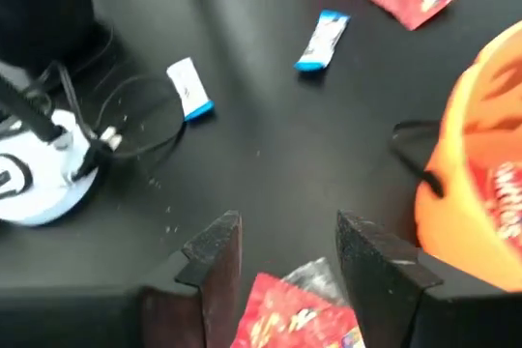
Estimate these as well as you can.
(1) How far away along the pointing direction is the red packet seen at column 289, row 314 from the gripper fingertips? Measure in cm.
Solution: 8.5
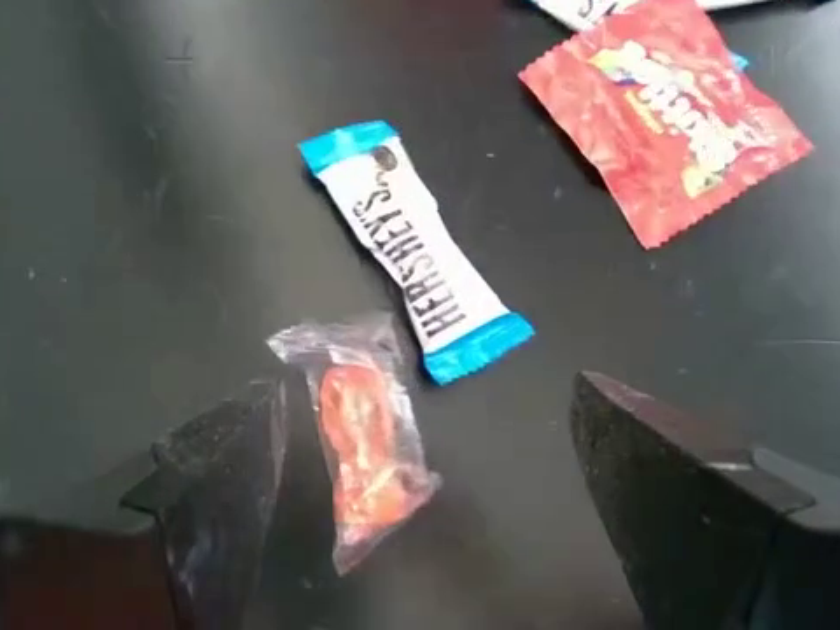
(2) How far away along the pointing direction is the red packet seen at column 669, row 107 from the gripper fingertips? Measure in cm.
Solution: 12.8
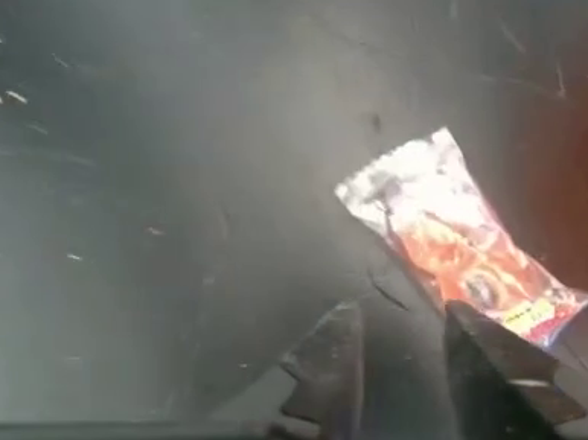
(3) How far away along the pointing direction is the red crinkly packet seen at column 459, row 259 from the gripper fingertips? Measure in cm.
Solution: 4.5
